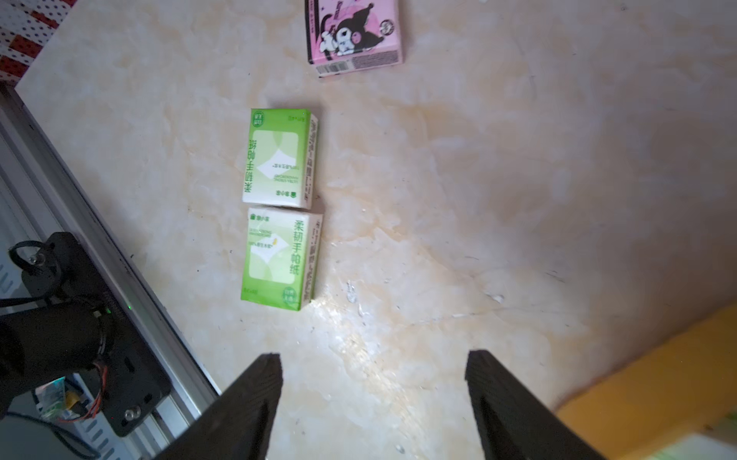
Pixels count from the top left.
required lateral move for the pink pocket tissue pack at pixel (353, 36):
Left
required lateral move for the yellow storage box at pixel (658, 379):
Right
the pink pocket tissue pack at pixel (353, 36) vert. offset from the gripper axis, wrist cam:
122 mm up
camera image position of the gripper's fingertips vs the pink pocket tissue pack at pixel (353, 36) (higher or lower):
Lower
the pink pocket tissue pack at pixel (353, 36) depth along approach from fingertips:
179 mm
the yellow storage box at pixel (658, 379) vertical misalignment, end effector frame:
68 mm down
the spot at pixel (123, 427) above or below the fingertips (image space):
Below
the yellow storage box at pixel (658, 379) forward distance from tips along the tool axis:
46 mm
